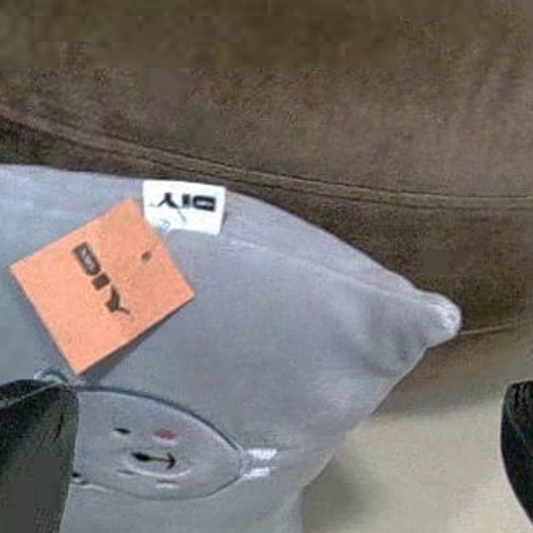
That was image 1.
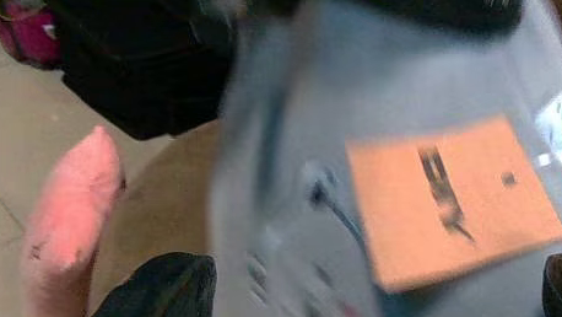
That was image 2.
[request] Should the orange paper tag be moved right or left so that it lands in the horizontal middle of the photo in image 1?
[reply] Right
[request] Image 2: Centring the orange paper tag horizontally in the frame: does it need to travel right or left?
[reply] Left
